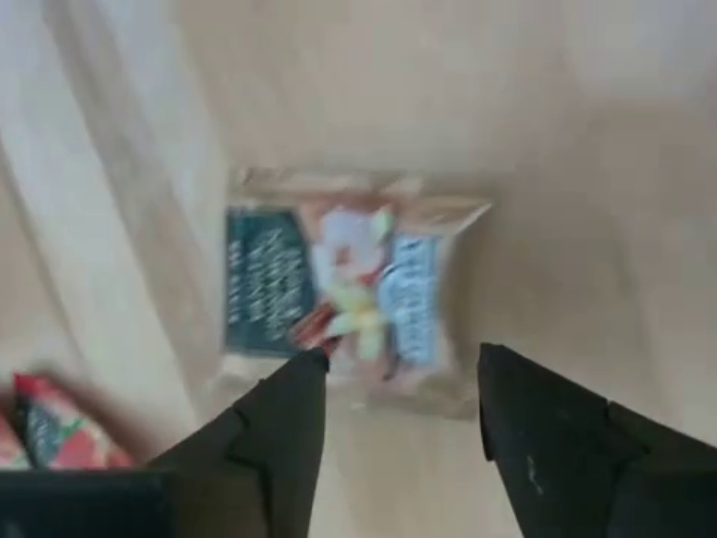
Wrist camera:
If the jaws kept going straight ahead, would they pass within 3 centimetres of the sachet at <351, 284>? (Y/N) -> Y
How far away along the pointing direction is the sachet at <351, 284> from the gripper fingertips? Measure in centimetres. -> 2
